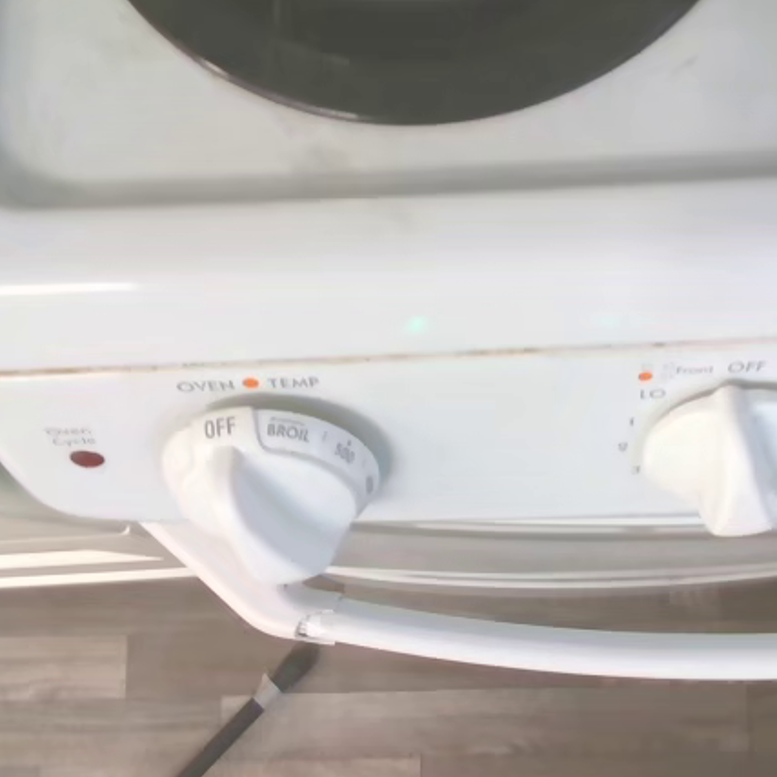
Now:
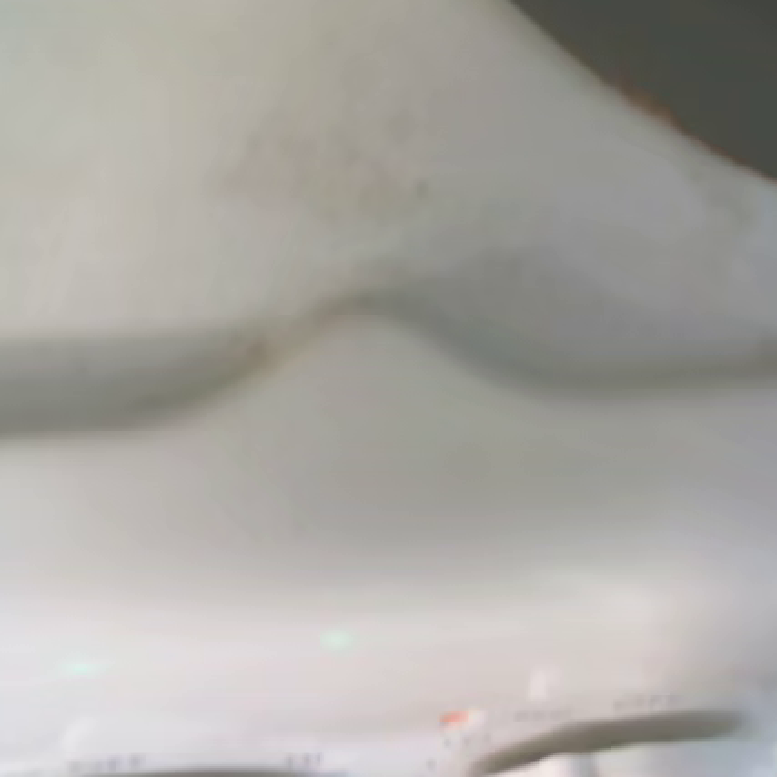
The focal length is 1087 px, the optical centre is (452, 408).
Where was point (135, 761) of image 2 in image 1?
[760, 367]
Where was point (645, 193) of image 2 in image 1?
out of view
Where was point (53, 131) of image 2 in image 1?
[756, 64]
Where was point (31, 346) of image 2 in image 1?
[748, 154]
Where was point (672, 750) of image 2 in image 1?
out of view
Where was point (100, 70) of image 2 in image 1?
[776, 38]
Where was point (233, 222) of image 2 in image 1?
out of view
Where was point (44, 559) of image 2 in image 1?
out of view
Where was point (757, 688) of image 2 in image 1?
out of view
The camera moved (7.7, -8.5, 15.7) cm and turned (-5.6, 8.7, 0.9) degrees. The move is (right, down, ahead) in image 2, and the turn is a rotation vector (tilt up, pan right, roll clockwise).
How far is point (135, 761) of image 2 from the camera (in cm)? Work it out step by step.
Same point in image 1: (760, 367)
Lens distortion: small
Corrected for the turn = (760, 367) rotated by (5.6, -8.7, -0.9) degrees = (588, 259)
Shift in y = 259 − 761 = -502 px
Pixels from centre = 259 − 408 = -149 px
Depth = (focal length × move down − pixels from centre × move ahead) ÷ shift = (1087 × (-8.5) − (-149) × 15.7) ÷ (-502) = (-9239.5 − (-2339.3)) ÷ (-502) = -6900.2 ÷ (-502) = 13.7 cm
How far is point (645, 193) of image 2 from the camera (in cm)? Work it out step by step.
Same point in image 1: out of view, so can't triangulate
Depth by eye ≈ 12.8 cm
